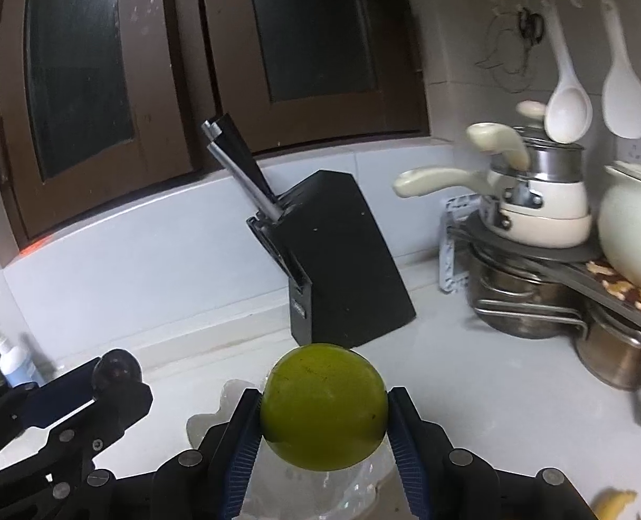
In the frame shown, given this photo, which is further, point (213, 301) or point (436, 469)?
point (213, 301)

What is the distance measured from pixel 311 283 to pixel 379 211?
0.646 ft

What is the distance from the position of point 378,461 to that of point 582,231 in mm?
378

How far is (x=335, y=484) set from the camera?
0.781 ft

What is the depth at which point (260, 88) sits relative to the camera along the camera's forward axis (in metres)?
0.449

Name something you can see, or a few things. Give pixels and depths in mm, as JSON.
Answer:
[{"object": "green fruit", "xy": [323, 406], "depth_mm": 95}]

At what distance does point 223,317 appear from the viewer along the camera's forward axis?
0.481 metres

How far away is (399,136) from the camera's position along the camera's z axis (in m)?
0.542

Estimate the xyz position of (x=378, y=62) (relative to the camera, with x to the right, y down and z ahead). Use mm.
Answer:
(97, -348, 487)

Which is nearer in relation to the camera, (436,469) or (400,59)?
(436,469)

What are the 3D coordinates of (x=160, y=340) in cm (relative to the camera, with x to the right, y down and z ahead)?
(-25.3, 11.9, 45.5)

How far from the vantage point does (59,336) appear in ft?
1.322

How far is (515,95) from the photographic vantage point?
40.6 centimetres

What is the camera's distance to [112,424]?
99 mm

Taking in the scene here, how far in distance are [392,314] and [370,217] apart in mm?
151

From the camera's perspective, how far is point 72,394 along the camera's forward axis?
4.50 inches

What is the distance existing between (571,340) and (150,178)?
25.54 inches

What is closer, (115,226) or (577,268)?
(577,268)
